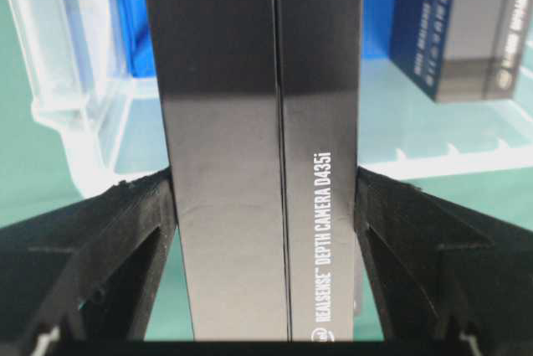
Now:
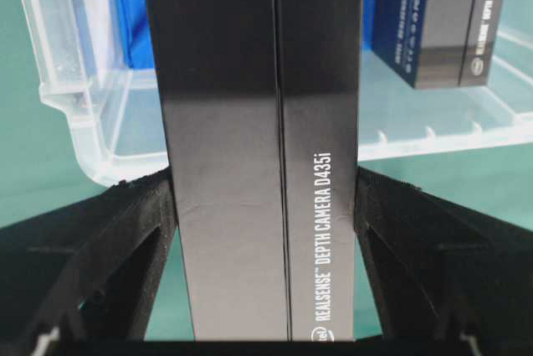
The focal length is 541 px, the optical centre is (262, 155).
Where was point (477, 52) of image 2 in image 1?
[504, 64]
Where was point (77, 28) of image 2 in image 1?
[72, 38]
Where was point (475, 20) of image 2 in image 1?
[503, 30]
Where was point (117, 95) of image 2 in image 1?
[119, 107]
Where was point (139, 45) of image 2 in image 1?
[142, 53]
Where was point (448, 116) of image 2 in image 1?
[472, 132]
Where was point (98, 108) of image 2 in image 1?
[96, 123]
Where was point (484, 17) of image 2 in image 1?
[513, 27]
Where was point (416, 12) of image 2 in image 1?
[439, 20]
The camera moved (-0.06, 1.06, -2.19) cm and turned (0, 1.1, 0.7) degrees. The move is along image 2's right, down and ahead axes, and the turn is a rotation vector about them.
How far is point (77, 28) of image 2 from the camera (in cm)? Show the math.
Same point in image 1: (72, 38)
Lens distortion: small
With the camera's turn undone = (72, 38) rotated by (0, -1.1, -0.7) degrees = (59, 40)
Shift in x = 59 - 77 = -18 px
Pixels from centre = 59 - 262 = -203 px
Depth = (focal length * move right - pixels from centre * move ahead) / shift = (541 * (-0.06) - (-203) * (-2.19)) / (-18) = (-32.46 - 444.57) / (-18) = -477.03 / (-18) = 26.5 cm
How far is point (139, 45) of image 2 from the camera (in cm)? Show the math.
Same point in image 1: (142, 53)
Lens distortion: small
With the camera's turn undone = (142, 53) rotated by (0, -1.1, -0.7) degrees = (130, 54)
Shift in x = 130 - 139 = -9 px, too small to triangulate
Depth by eye ≈ 39.6 cm
